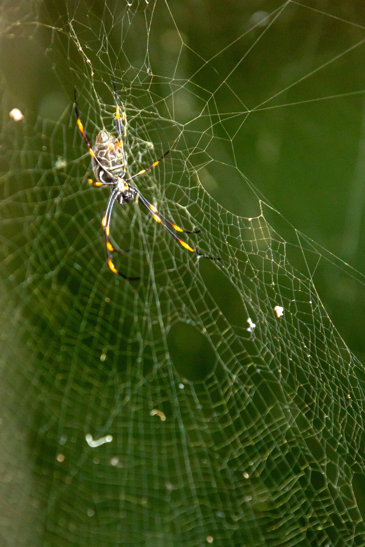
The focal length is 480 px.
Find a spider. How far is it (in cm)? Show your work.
Position in the image: (122, 184)
Opposite edges: (74, 88), (204, 257)
Apparent span = sqrt((204 - 74)^2 + (257 - 88)^2) = 213 px
Actual span: about 8.5 cm
Distance = focal length * actual span / apparent span = 480 * 8.5 / 213 = 19.2 cm
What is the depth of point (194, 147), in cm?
16.8
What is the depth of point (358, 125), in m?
0.149
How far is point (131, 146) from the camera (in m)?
0.184
